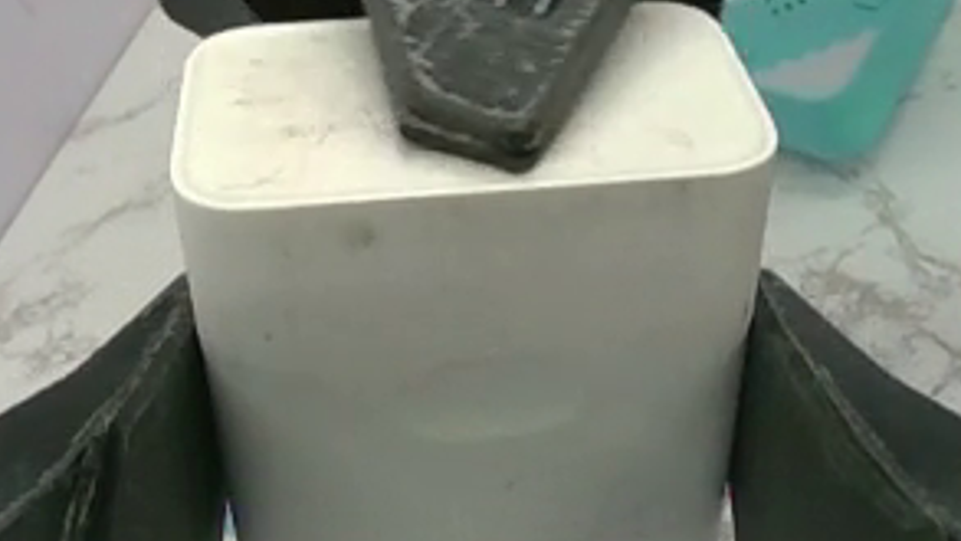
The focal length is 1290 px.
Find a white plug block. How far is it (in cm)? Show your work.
Location: (473, 368)
Endpoints: (197, 326), (754, 293)
Size in pixels = √((754 − 197)² + (326 − 293)²) = 558 px
Real size ≈ 5.2 cm
Distance from the camera = focal length × real size ÷ size in pixels = 1290 × 5.2 ÷ 558 = 12.0 cm
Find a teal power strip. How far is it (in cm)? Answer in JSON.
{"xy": [838, 37], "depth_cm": 54.8}
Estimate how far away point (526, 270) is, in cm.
11.5
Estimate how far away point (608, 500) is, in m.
0.132
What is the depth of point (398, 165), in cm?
11.2
